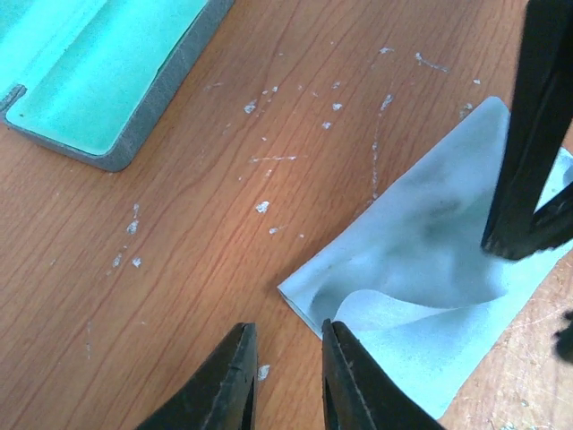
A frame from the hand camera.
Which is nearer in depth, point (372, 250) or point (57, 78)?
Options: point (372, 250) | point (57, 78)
point (372, 250)
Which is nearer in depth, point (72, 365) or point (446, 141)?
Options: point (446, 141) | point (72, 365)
point (72, 365)
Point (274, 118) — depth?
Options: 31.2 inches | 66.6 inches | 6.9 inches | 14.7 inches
6.9 inches
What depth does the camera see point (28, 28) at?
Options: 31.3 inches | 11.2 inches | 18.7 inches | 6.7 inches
6.7 inches
